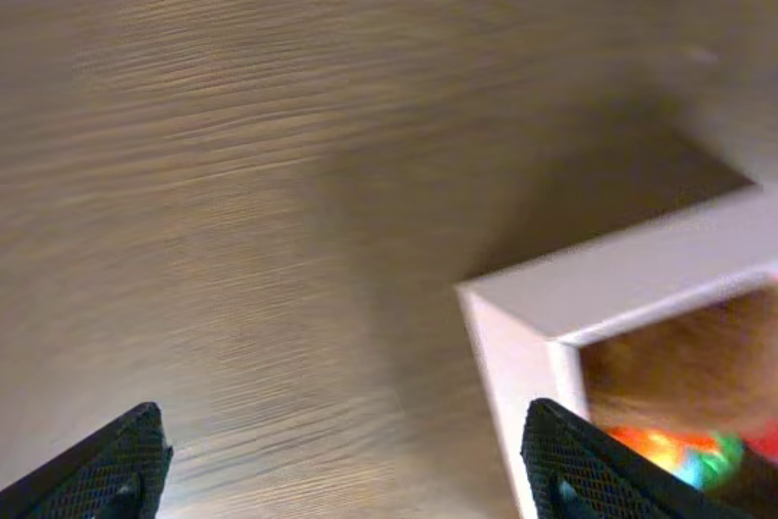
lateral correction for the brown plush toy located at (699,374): Right
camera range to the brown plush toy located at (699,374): 20.7 cm
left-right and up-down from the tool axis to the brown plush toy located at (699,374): Right: 15.7 cm, then down: 6.5 cm
